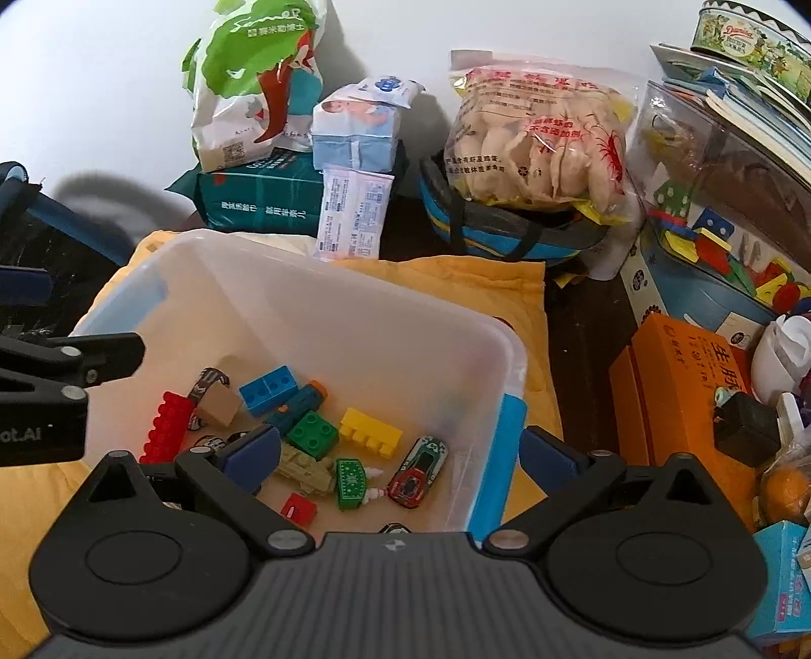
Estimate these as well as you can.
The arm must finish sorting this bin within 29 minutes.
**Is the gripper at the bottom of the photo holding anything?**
No, its jaws are open and nothing is held between them.

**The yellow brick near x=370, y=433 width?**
Approx. 0.027 m.

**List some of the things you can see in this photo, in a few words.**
Plastic bins, toys, packaged goods, orange box, yellow cloth

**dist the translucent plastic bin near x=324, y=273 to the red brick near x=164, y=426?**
Approx. 0.185 m.

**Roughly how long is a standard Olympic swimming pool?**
50 metres

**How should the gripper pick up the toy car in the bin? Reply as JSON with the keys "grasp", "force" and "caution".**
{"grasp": "close the jaws across the two long sides of the body", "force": "gentle but firm", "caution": "it may roll on its wheels if pushed"}

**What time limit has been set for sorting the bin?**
The limit is 29 minutes.

